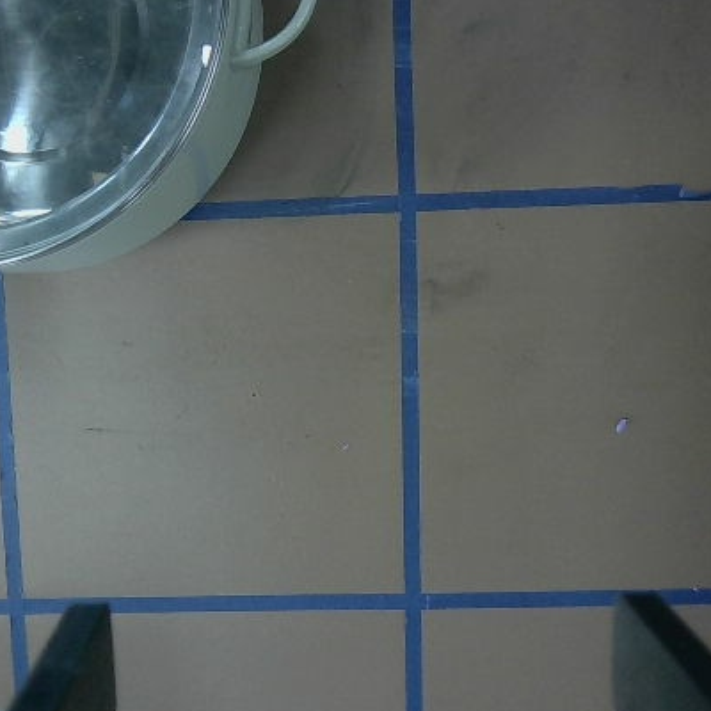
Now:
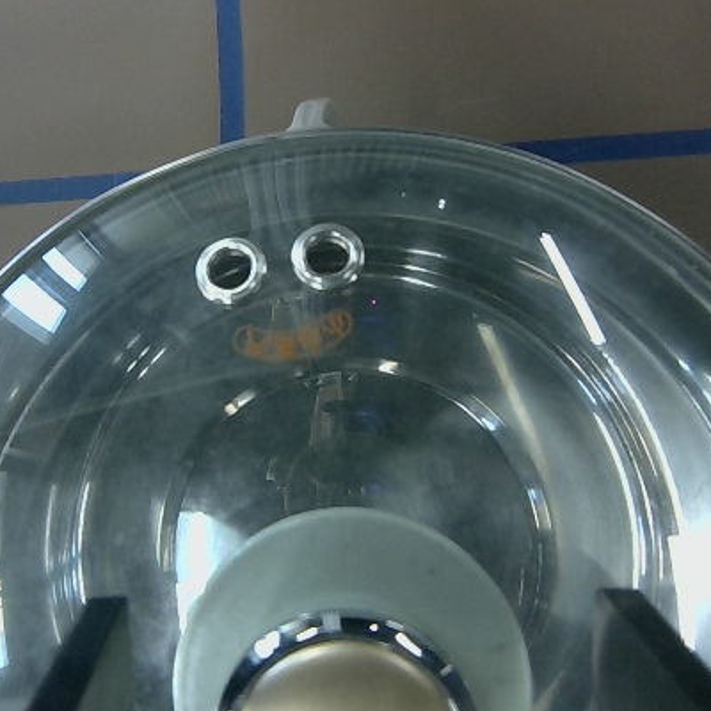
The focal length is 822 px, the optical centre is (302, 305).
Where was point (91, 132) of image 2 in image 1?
out of view
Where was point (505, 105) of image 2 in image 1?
out of view
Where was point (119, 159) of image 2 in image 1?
out of view
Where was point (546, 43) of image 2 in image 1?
out of view
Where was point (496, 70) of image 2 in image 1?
out of view
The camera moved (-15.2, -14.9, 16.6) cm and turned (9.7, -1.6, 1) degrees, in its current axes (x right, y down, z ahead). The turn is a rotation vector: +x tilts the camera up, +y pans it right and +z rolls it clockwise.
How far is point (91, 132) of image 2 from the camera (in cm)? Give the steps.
In image 1: out of view, so can't triangulate
Estimated depth ≈ 33.8 cm
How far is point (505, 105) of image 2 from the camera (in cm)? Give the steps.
In image 1: out of view, so can't triangulate
Estimated depth ≈ 32.7 cm
